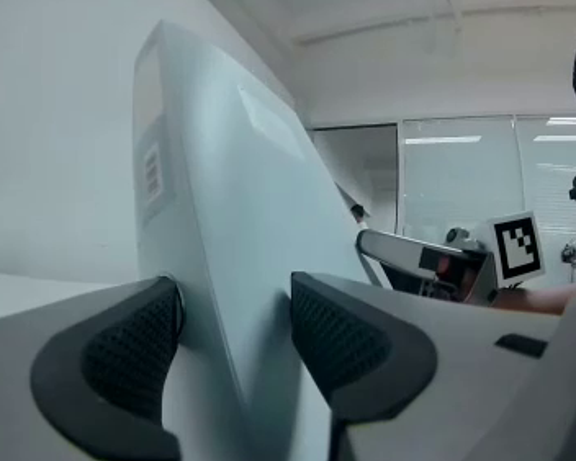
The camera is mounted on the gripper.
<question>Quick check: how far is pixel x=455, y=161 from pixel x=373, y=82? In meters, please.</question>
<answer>1.06 m</answer>
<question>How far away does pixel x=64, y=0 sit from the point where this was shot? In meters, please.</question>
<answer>0.34 m</answer>
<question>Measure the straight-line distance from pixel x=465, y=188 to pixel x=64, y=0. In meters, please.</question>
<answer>2.78 m</answer>
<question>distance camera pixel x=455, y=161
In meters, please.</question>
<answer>1.98 m</answer>
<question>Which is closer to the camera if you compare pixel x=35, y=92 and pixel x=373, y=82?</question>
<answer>pixel x=35, y=92</answer>
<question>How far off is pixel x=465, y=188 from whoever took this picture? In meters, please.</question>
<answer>1.98 m</answer>
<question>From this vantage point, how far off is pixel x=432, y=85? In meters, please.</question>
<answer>1.95 m</answer>
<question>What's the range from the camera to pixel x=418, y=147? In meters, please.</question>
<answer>2.06 m</answer>
